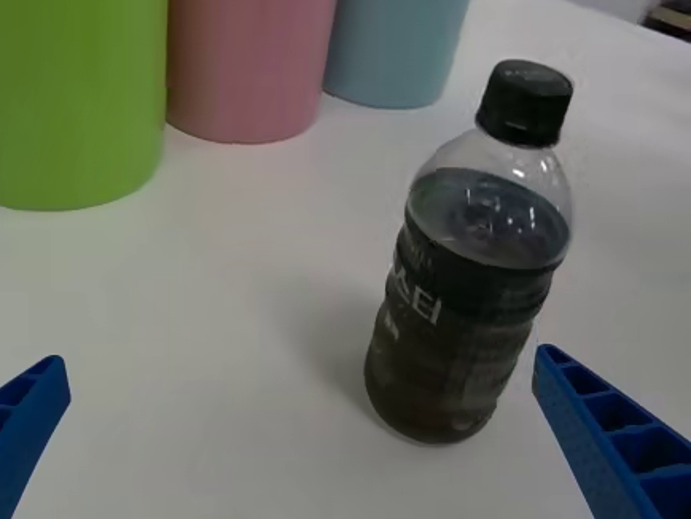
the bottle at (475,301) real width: 64 millimeters
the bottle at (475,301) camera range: 249 millimeters
